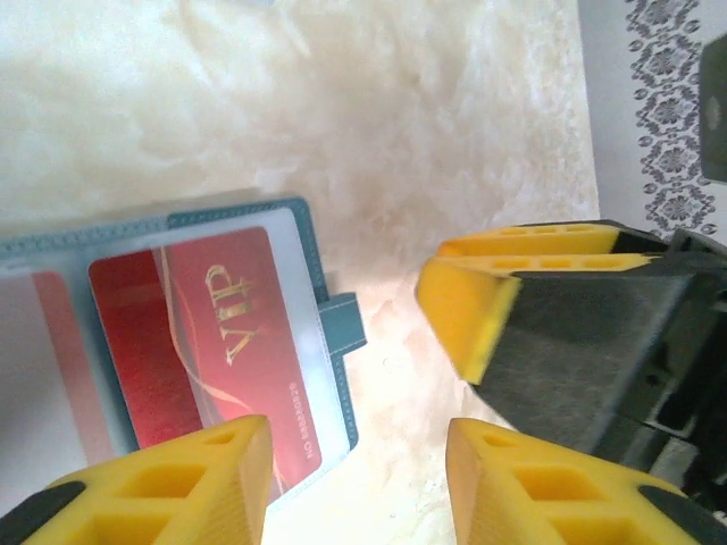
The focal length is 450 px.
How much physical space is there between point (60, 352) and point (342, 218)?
0.119 m

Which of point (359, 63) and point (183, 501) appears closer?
point (183, 501)

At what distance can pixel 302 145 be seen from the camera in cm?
18.0

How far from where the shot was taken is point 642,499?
6.1 centimetres

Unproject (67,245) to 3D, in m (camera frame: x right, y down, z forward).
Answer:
(-0.071, -0.007, 0.109)

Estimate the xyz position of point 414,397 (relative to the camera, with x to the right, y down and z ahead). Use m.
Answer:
(0.029, 0.061, 0.226)

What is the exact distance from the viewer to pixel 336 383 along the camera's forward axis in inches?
6.67

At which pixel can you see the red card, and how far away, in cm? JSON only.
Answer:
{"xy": [216, 329], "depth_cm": 13.1}

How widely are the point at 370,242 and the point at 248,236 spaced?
78 millimetres

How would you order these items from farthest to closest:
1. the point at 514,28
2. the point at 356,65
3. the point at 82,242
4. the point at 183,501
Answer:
the point at 514,28, the point at 356,65, the point at 82,242, the point at 183,501

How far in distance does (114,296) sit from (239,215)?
1.81 inches

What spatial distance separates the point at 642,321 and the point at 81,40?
16.2cm

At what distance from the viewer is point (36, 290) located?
10.0cm

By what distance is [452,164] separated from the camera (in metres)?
0.271

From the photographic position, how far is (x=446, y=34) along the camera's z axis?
275 millimetres

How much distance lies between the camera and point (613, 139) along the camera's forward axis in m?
0.578

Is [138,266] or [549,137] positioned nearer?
[138,266]

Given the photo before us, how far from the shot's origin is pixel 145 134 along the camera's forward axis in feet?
0.433
